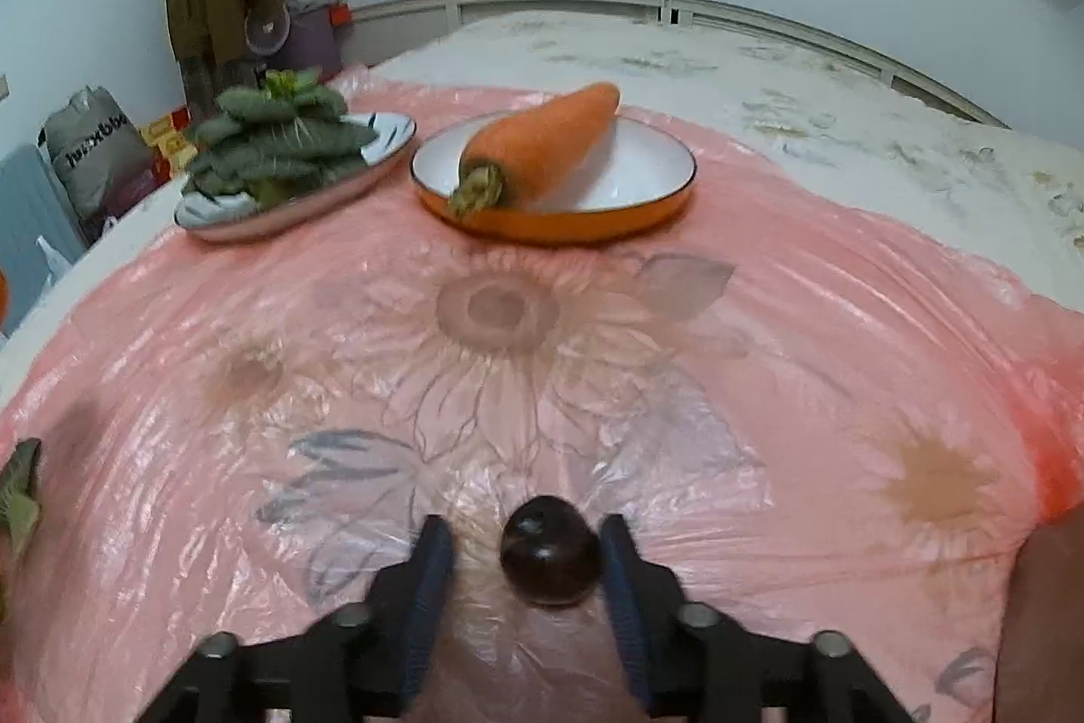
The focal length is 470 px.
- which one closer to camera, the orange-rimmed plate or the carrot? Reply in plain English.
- Pretty sure it's the carrot.
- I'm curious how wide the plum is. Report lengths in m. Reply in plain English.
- The plum: about 0.025 m.
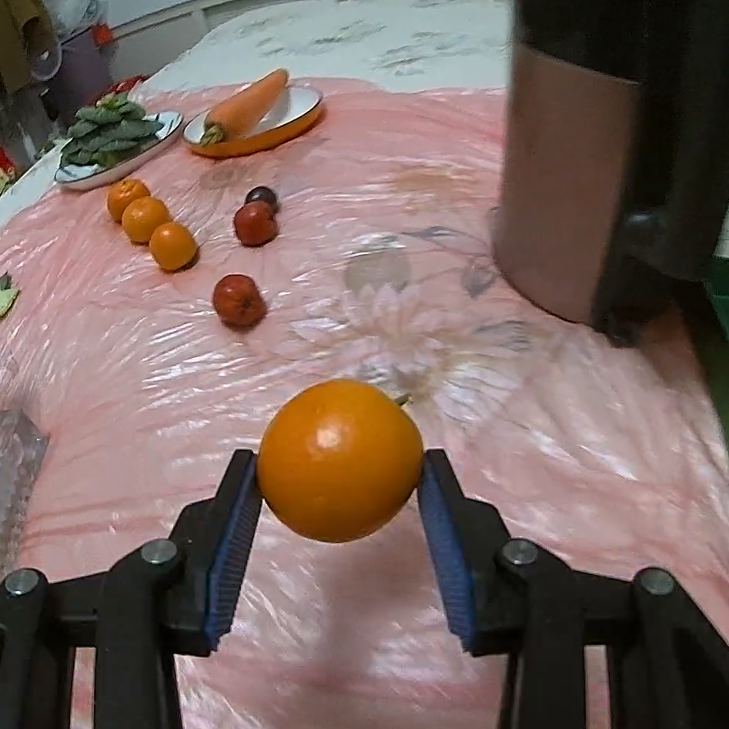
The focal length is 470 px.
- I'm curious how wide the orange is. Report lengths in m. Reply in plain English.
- The orange: about 0.039 m.
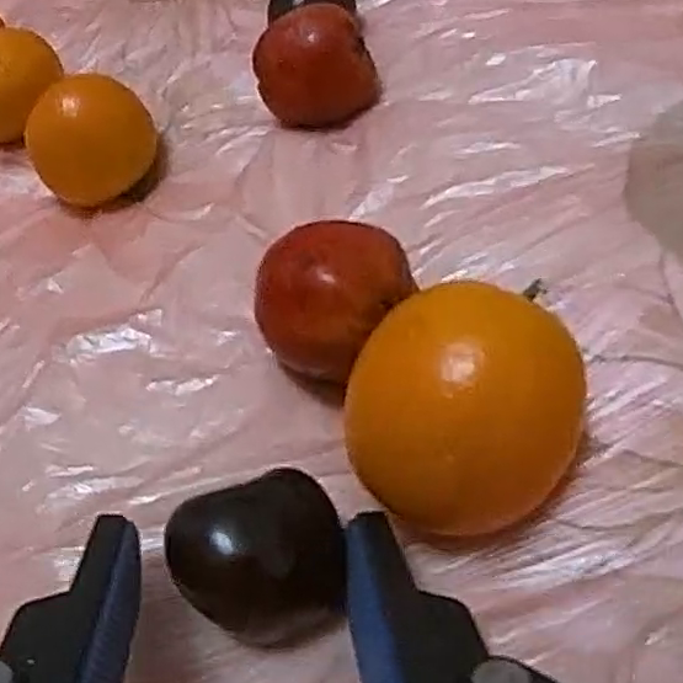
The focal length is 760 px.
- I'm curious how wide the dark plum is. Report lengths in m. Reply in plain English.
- The dark plum: about 0.027 m.
